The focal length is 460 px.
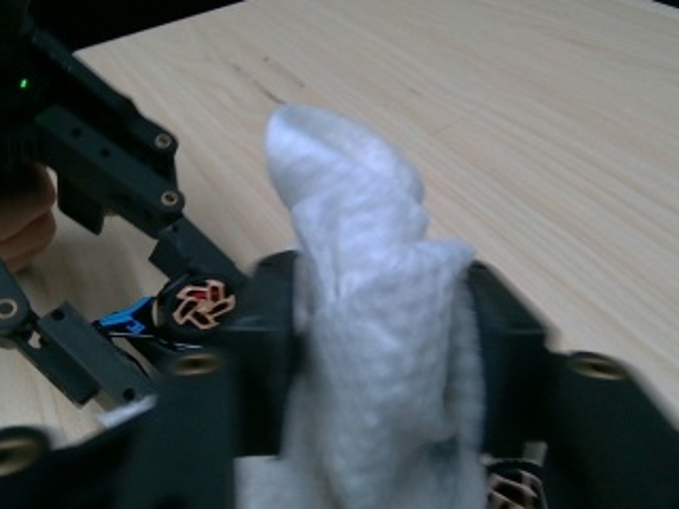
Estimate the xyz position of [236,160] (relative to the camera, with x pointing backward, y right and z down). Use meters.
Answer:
(-0.273, -0.062, -0.056)

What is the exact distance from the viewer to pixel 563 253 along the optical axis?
21.8 centimetres

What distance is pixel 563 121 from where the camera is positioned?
287 millimetres

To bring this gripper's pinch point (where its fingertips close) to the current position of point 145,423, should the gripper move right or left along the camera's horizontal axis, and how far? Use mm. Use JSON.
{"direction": "left", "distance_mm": 27}

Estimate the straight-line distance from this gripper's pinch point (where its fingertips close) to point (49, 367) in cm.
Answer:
8.1

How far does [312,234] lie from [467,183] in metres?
0.181

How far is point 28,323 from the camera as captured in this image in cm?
11.1

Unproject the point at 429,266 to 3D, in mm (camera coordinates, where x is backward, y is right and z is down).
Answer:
(-81, 16, 2)

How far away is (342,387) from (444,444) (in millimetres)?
21

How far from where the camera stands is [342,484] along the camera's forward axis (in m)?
0.078

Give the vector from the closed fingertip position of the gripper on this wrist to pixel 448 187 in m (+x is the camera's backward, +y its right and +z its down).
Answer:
(-0.138, 0.054, -0.042)

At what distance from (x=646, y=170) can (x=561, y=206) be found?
2.35 inches

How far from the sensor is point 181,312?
0.407ft

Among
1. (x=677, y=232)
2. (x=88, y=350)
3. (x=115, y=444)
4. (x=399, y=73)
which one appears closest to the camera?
(x=115, y=444)

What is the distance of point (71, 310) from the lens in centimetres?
11.5

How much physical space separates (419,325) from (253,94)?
11.23 inches

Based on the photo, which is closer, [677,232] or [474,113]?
[677,232]

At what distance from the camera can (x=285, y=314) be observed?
0.075m

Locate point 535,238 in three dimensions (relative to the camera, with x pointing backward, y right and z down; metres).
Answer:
(-0.224, 0.094, -0.008)

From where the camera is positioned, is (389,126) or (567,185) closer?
(567,185)

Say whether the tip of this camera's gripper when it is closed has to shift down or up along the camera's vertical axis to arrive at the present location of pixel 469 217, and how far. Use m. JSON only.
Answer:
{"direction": "up", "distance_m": 0.025}

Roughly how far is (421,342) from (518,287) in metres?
0.145

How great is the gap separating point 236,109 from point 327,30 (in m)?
0.133

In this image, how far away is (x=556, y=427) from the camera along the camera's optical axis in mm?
63

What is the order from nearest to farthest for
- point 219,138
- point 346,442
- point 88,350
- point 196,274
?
1. point 346,442
2. point 88,350
3. point 196,274
4. point 219,138

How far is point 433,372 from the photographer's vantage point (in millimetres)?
76

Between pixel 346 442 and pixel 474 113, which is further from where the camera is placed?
pixel 474 113
